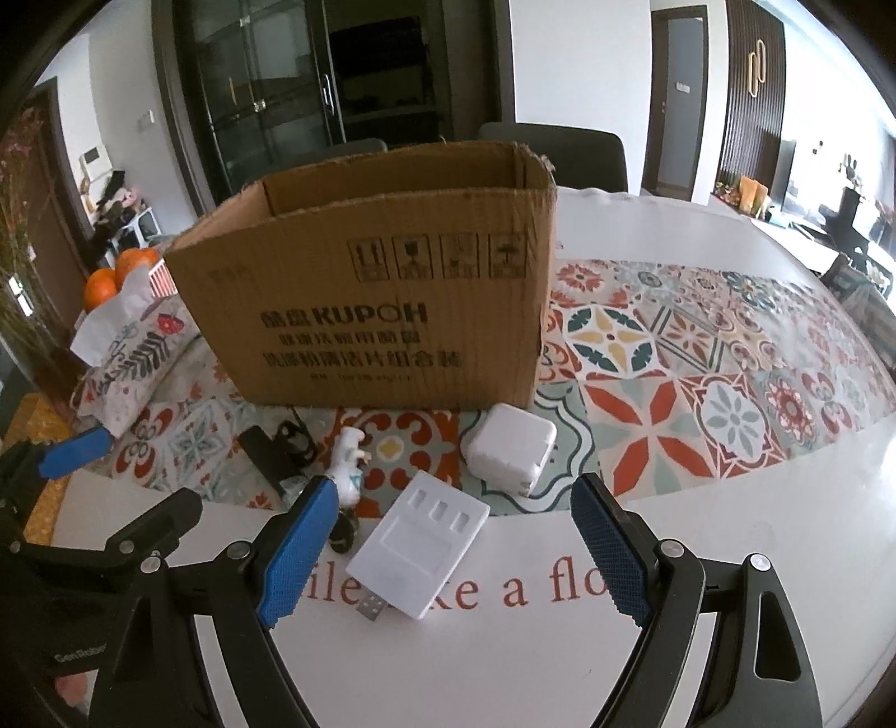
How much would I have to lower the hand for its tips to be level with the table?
The tool tip's height over the table is 7.4cm.
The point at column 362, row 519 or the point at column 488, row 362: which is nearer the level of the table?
Of the point at column 362, row 519 and the point at column 488, row 362, the point at column 362, row 519 is lower.
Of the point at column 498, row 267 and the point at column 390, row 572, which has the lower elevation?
The one that's lower is the point at column 390, row 572.
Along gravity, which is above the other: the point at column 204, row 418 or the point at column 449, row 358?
Of the point at column 204, row 418 and the point at column 449, row 358, the point at column 449, row 358 is higher.
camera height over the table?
The camera is 19.6cm above the table.
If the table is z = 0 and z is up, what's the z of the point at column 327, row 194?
Relative to the table, the height of the point at column 327, row 194 is 11.9cm.
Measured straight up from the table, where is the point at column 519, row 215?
The point at column 519, row 215 is 14.1cm above the table.
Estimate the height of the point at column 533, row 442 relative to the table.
Relative to the table, the height of the point at column 533, row 442 is 2.8cm.
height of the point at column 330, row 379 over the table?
Measured up from the table, the point at column 330, row 379 is at 3.5cm.
